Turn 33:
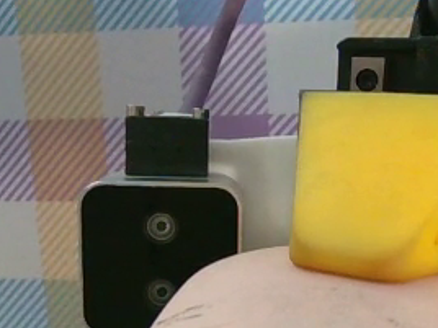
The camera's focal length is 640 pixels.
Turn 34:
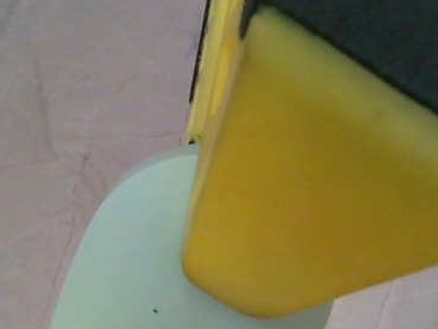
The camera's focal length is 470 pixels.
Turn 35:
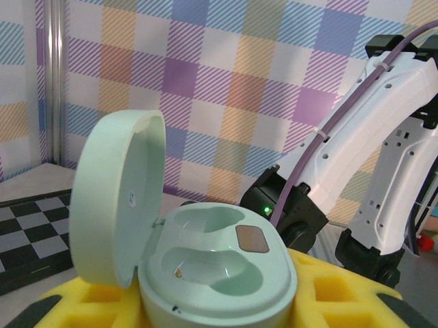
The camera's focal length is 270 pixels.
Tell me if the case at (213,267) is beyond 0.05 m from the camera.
Yes.
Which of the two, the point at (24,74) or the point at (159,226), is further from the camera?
The point at (24,74).
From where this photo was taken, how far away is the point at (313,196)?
Around 0.260 m.
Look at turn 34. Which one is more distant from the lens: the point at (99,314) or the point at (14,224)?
The point at (14,224).
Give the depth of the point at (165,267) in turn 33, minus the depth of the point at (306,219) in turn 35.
-0.098 m.
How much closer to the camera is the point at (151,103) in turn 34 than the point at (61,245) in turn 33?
0.454 m.
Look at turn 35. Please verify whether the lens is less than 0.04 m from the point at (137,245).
No.
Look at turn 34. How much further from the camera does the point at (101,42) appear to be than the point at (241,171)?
Around 0.232 m.
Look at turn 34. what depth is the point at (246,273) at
Around 0.065 m.
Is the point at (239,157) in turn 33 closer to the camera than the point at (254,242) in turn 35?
No.
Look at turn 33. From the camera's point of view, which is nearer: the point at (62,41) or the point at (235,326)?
The point at (235,326).
